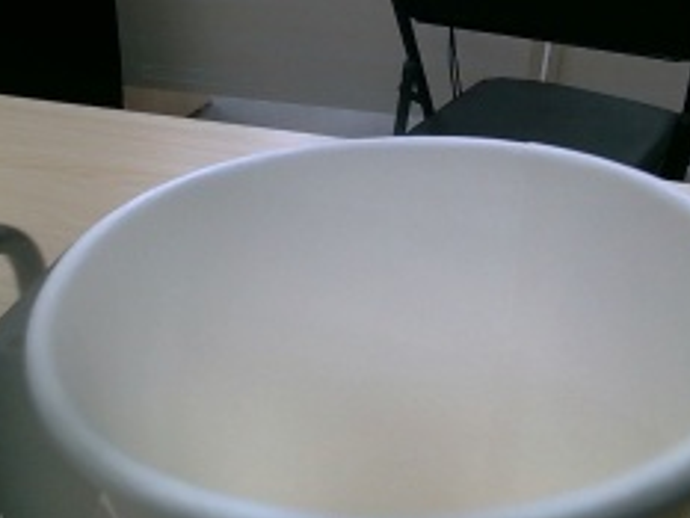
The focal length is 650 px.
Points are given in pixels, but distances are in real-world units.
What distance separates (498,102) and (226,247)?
3.700 feet

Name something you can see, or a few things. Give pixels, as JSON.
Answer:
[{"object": "cup", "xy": [410, 318]}]

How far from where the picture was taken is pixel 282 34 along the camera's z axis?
155.6cm

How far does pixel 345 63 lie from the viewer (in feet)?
5.08

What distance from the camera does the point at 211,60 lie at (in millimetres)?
1656

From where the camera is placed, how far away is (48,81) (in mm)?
1295

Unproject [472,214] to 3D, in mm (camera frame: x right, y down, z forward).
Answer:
(18, -6, 94)

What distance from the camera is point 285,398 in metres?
0.10

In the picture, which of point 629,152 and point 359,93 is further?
point 359,93

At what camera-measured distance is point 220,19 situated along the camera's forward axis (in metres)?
1.59

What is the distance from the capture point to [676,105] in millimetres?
1379

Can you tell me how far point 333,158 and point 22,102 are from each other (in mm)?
533

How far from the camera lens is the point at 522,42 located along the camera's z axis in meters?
1.40

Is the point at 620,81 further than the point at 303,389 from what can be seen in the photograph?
Yes

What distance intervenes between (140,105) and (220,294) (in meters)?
1.76

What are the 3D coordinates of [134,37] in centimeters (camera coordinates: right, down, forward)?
(-57.2, -60.5, 169.2)

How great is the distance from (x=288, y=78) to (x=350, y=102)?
173 millimetres

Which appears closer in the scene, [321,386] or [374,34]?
[321,386]
